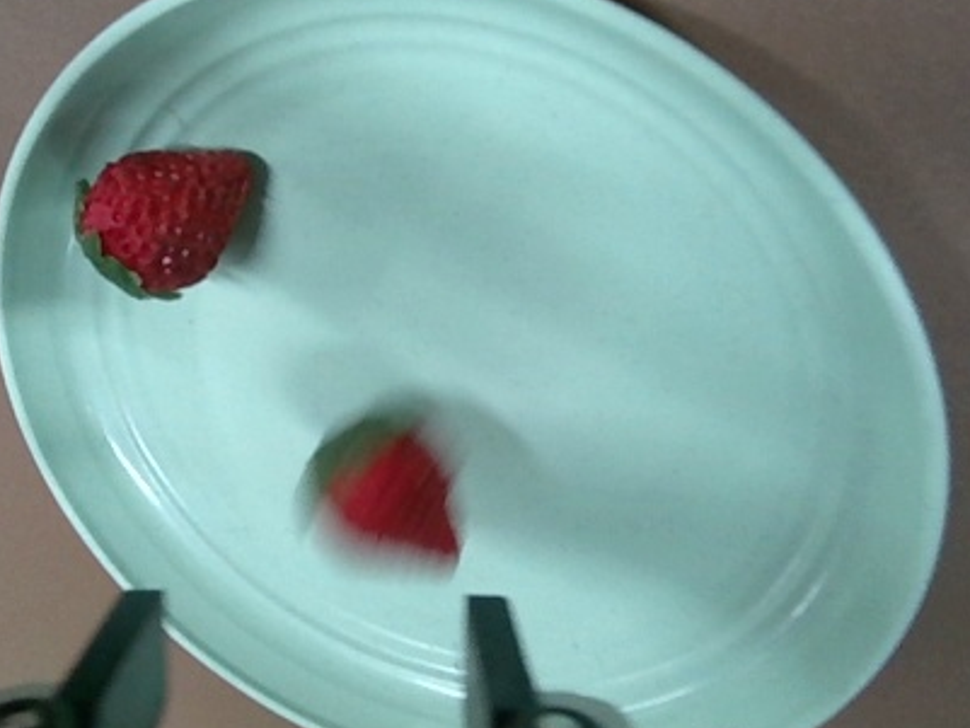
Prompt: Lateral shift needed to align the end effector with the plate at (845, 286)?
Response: Right by 8.8cm

